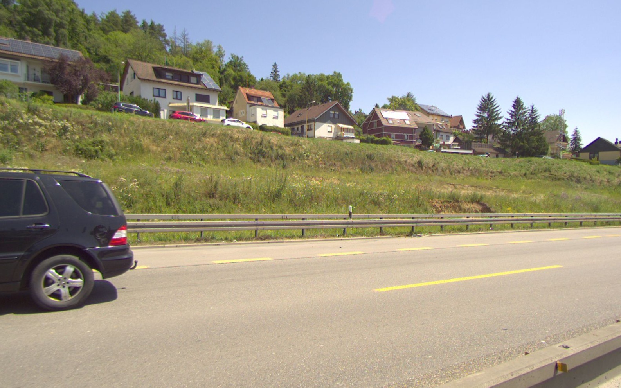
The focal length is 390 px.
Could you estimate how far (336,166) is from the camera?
150 ft

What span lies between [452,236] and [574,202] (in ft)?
88.1

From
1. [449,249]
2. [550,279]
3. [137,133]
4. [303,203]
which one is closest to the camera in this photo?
[550,279]

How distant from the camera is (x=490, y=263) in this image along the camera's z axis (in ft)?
30.8

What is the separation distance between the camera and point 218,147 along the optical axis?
123 feet

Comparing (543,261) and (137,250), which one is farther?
(543,261)

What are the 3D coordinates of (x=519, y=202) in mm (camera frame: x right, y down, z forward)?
(16756, 692, 31826)

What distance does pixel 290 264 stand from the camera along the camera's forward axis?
27.8 feet

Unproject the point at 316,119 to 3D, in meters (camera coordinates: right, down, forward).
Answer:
(1.02, -13.81, 75.11)

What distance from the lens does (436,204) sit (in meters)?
27.6

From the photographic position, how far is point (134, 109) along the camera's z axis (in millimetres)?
39229

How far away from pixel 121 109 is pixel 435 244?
34033mm

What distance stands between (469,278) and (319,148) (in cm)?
4177

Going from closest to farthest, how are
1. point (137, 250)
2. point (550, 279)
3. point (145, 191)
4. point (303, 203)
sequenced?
point (137, 250) → point (145, 191) → point (550, 279) → point (303, 203)

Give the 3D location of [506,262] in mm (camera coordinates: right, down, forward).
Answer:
(4761, 1604, 9609)

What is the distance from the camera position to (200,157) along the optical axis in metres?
34.8

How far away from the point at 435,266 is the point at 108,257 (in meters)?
6.62

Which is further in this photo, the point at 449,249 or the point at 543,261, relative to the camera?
the point at 449,249

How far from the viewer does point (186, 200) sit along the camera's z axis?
16.5 m

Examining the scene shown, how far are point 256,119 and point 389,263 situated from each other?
5913 centimetres

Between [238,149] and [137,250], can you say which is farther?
[238,149]

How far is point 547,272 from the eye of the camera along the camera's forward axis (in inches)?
334

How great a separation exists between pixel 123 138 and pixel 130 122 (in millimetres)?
4450
